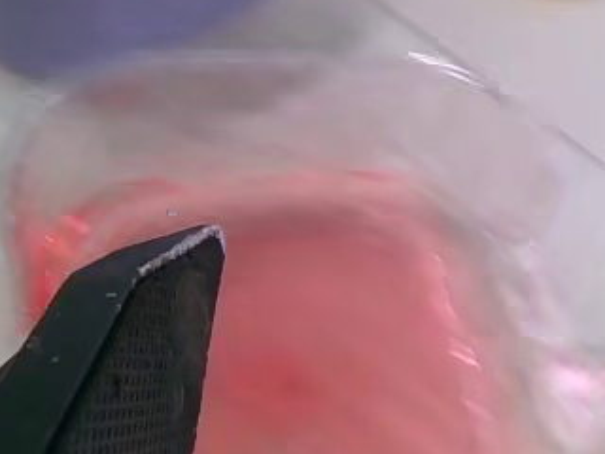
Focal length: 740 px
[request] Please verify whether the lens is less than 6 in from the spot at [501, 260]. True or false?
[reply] false
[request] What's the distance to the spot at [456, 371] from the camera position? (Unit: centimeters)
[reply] 24.2 cm
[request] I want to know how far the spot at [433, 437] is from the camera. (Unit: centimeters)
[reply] 22.9 cm
